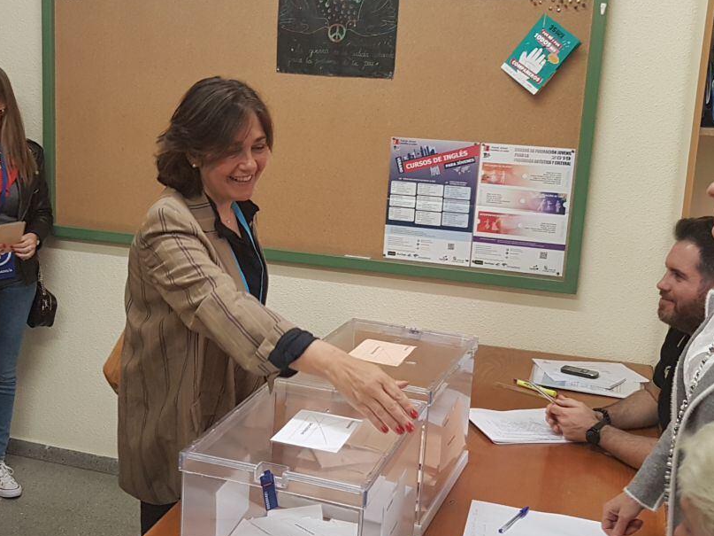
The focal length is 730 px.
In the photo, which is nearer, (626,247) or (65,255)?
(626,247)

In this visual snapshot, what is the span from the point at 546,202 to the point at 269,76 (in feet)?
3.69

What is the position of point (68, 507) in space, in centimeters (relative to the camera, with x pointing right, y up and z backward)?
(-116, -96, -305)

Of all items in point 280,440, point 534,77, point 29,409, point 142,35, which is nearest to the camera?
point 280,440

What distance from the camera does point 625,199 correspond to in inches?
97.3

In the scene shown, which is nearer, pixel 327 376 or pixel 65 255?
pixel 327 376

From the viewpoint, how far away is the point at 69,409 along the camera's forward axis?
3.33 metres

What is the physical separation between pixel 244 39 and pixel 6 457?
2.17 meters

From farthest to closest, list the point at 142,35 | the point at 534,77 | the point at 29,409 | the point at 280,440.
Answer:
1. the point at 29,409
2. the point at 142,35
3. the point at 534,77
4. the point at 280,440

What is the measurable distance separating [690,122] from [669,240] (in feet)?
1.33

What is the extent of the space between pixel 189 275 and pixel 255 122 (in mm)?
397

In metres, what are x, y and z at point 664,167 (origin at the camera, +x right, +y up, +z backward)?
(1.04, 0.34, -2.42)

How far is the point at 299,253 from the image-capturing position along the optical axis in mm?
2820

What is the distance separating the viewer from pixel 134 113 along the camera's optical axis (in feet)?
9.63

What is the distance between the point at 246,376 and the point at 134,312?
0.30 m

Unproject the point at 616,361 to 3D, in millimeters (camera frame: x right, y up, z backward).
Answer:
(921, -330, -2577)

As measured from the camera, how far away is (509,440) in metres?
1.79

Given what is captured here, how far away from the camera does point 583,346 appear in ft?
8.55

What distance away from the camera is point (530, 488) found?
1586 mm

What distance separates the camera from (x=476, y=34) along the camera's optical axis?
2.48 metres

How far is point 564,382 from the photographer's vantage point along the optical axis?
224cm

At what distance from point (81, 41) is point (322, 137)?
1084 mm

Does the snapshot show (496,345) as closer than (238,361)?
No
